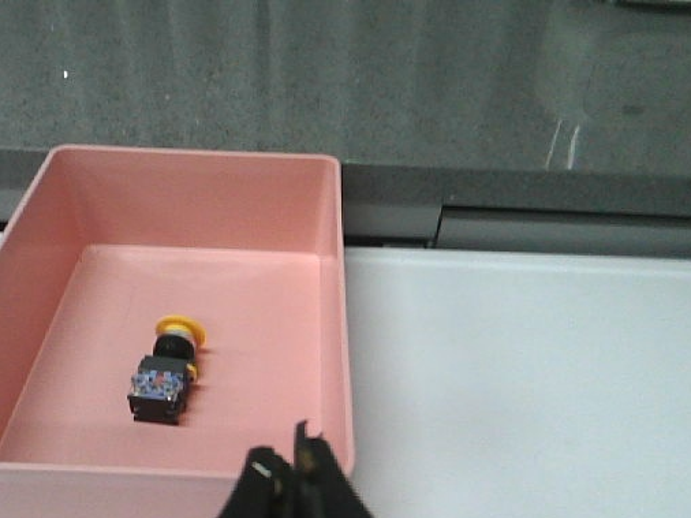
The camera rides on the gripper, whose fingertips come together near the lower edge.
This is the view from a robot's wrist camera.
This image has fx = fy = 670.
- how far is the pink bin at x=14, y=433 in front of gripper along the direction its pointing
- 308 millimeters
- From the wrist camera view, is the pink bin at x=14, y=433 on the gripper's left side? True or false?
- true
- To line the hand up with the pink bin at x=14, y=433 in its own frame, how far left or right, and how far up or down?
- left by 188 millimeters, down by 172 millimeters
